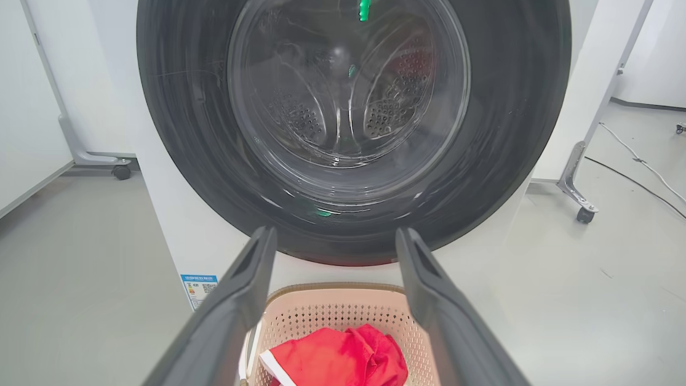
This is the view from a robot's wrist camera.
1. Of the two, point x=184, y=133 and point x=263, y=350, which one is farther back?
Point x=263, y=350.
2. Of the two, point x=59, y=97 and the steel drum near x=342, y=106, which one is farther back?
Point x=59, y=97.
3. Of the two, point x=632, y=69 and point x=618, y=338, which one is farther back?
Point x=632, y=69.
